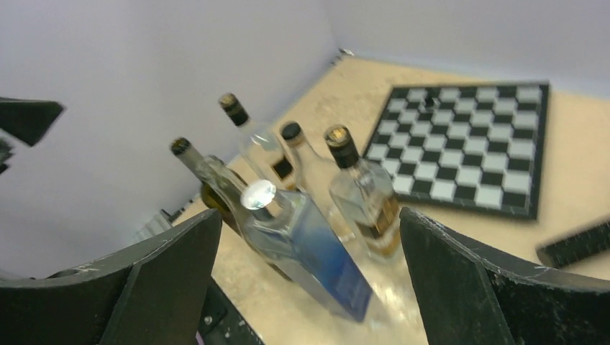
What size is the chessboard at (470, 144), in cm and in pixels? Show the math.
Actual span ≈ 30.8 cm
Edges: (371, 135), (541, 151)
Span in pixels = √((541 − 371)² + (151 − 135)²) = 171 px
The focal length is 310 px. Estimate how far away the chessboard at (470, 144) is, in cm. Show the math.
Depth = focal length × actual span ÷ span in pixels = 310 × 30.8 ÷ 171 = 55.8 cm
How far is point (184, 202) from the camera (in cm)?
86.4
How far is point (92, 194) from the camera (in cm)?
70.3
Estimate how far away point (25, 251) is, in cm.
65.7
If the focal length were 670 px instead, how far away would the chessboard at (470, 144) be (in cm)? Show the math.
Depth = focal length × actual span ÷ span in pixels = 670 × 30.8 ÷ 171 = 120.7 cm
